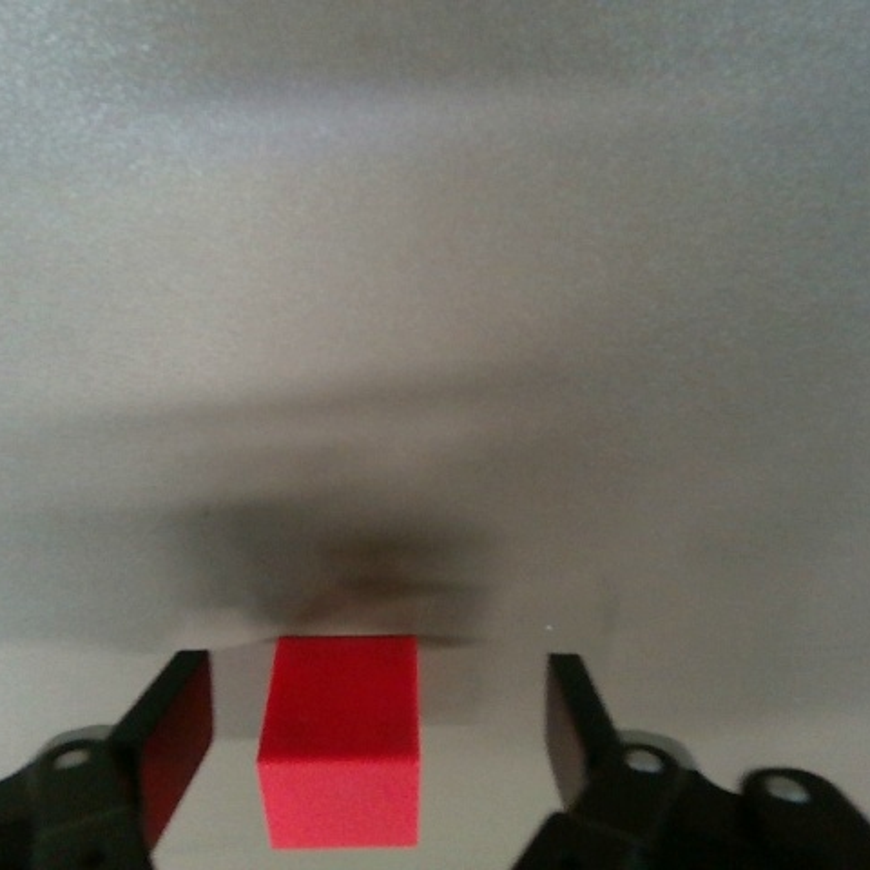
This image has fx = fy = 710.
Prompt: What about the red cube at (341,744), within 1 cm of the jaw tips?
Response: nope

